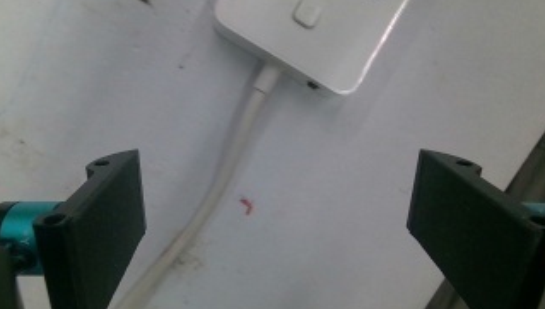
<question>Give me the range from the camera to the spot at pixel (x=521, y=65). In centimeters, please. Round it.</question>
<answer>about 24 centimeters</answer>
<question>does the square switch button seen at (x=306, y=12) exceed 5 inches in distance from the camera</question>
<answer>yes</answer>
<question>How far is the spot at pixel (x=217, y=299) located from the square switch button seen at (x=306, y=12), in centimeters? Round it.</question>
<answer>about 18 centimeters</answer>
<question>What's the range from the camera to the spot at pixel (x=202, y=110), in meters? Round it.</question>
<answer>about 0.22 meters</answer>
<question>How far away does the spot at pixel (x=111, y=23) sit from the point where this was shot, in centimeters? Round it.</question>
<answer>about 21 centimeters</answer>
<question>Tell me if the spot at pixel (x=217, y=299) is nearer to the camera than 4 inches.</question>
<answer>no</answer>
